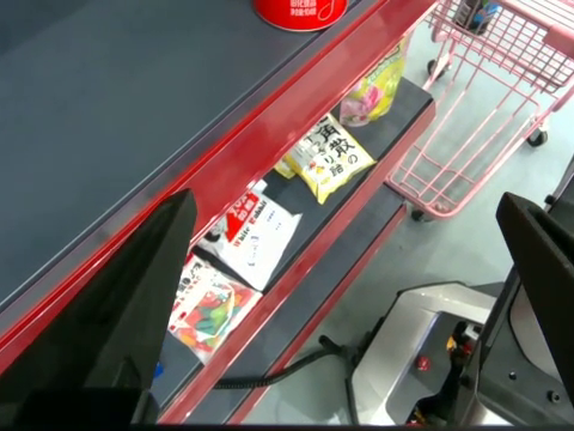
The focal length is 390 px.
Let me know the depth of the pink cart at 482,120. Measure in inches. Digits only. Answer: 51.9
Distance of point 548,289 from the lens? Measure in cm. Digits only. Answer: 9.7
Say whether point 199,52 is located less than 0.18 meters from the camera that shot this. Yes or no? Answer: no
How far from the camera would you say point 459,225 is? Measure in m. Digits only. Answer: 1.213
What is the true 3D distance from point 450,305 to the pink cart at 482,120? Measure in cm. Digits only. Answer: 76.0
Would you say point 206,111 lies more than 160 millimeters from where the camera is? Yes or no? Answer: yes
